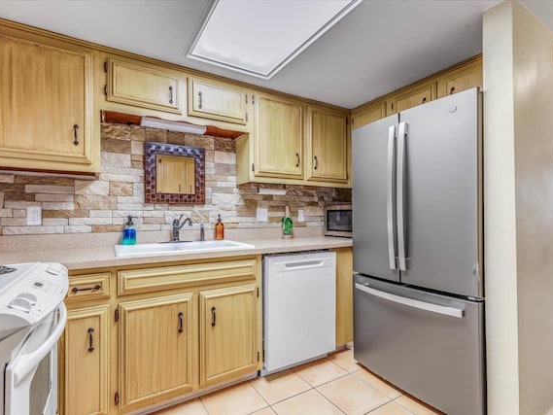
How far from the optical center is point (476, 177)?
4.87 feet

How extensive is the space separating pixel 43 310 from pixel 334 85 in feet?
7.56

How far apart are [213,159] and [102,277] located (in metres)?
1.27

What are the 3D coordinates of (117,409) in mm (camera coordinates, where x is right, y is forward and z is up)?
(-827, 1526, -1048)

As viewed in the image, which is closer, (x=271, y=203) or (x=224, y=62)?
(x=224, y=62)

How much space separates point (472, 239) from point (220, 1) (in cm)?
160

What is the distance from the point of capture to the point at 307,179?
2.66m

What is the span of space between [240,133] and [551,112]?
1946mm

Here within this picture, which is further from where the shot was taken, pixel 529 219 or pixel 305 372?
pixel 305 372

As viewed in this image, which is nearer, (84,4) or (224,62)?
(84,4)

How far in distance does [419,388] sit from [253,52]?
2.17 m

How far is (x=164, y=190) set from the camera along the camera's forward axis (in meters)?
2.21

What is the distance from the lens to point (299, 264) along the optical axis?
2.13 m

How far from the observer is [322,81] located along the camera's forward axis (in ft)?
7.58

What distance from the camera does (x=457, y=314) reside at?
1.55 metres

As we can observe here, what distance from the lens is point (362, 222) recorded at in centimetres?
210

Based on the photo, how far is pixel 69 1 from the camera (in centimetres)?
142

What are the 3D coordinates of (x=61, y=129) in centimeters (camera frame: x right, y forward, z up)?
(-123, 167, 44)

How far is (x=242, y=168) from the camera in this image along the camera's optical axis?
2.45m

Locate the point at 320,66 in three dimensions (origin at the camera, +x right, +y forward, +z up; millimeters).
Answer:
(303, 2080, 981)

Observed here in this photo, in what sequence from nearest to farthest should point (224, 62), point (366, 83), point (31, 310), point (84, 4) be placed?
point (31, 310) → point (84, 4) → point (224, 62) → point (366, 83)

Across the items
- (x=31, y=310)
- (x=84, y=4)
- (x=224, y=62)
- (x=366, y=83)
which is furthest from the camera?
(x=366, y=83)

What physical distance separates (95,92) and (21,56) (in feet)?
1.20
